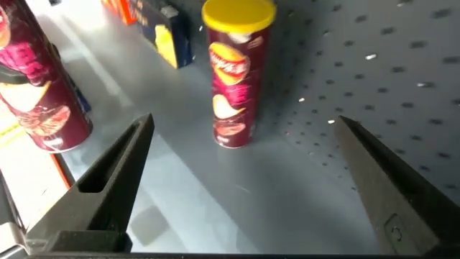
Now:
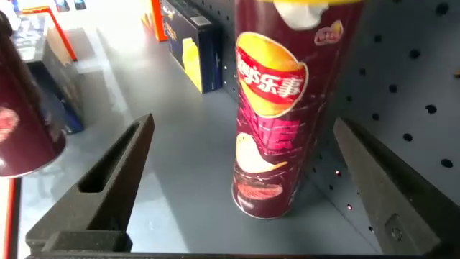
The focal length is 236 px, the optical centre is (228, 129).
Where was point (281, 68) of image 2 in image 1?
[235, 59]
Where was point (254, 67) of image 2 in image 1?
[221, 60]
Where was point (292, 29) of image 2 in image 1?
[236, 43]
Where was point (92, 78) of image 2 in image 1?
[78, 66]
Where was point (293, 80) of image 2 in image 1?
[242, 64]
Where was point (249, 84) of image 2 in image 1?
[218, 68]
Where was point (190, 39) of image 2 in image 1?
[162, 26]
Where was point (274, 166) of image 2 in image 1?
[238, 111]
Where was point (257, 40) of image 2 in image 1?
[221, 46]
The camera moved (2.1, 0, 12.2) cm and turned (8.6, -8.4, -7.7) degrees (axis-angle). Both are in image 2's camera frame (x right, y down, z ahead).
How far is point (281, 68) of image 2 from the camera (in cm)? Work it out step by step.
In image 1: (235, 59)
Lens distortion: small
With the camera's turn undone = (235, 59) rotated by (-8.6, 8.4, 7.7) degrees = (276, 99)
Disparity in y = 99 − 68 = 31 px
Pixels from centre = 99 − 129 = -30 px
Depth = (focal length × move down − pixels from centre × move ahead) ÷ disparity = (236 × 0 − (-30) × 12.2) ÷ 31 = (0 − (-366)) ÷ 31 = 366 ÷ 31 = 11.8 cm
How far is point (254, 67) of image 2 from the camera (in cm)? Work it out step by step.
In image 1: (221, 60)
Lens distortion: small
With the camera's turn undone = (221, 60) rotated by (-8.6, 8.4, 7.7) degrees = (262, 99)
Disparity in y = 99 − 67 = 32 px
Pixels from centre = 99 − 129 = -30 px
Depth = (focal length × move down − pixels from centre × move ahead) ÷ disparity = (236 × 0 − (-30) × 12.2) ÷ 32 = (0 − (-366)) ÷ 32 = 366 ÷ 32 = 11.4 cm
